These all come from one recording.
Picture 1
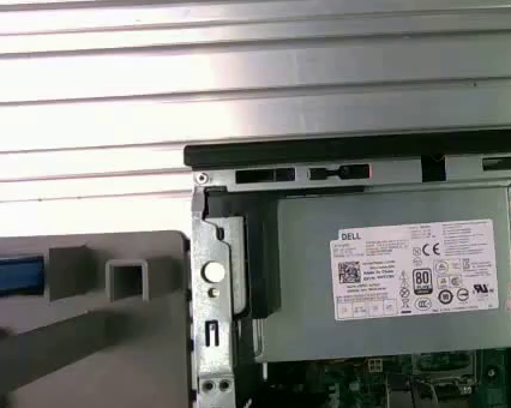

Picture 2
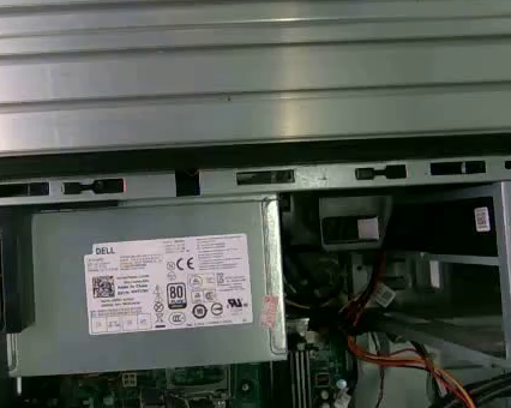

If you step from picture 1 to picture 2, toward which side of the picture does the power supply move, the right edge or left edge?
Left edge.

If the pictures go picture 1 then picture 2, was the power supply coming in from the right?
Yes.

